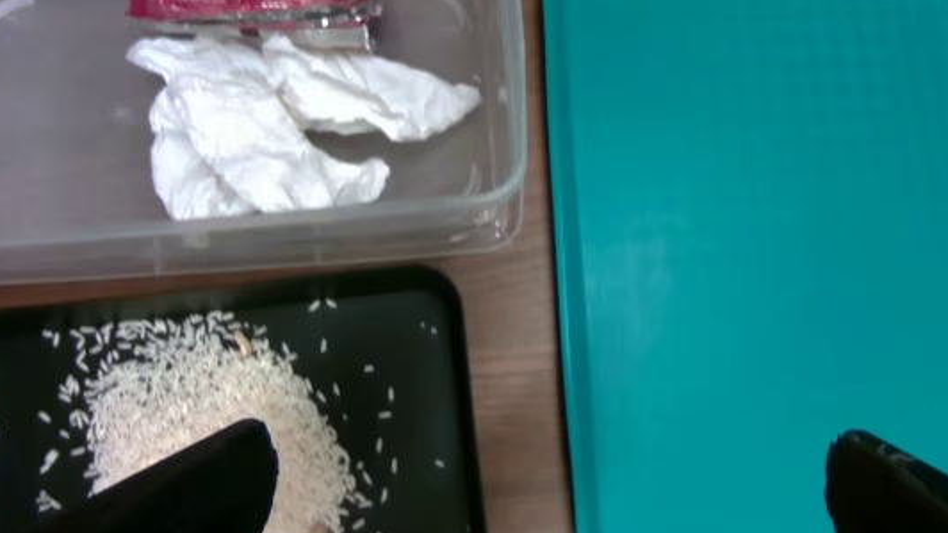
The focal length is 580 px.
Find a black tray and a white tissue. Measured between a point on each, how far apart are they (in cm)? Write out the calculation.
Black tray: pixel (392, 328), depth ≈ 32.3 cm
White tissue: pixel (351, 93), depth ≈ 29.9 cm
Gap in the image plane ≈ 12.6 cm
Depth gap = 32.3 − 29.9 = 2.4 cm
Distance = √(gap in the image plane² + depth gap²) = √(12.6² + 2.4²) = 12.8 cm
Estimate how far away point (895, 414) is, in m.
0.35
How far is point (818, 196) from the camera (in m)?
0.36
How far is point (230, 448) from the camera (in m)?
0.08
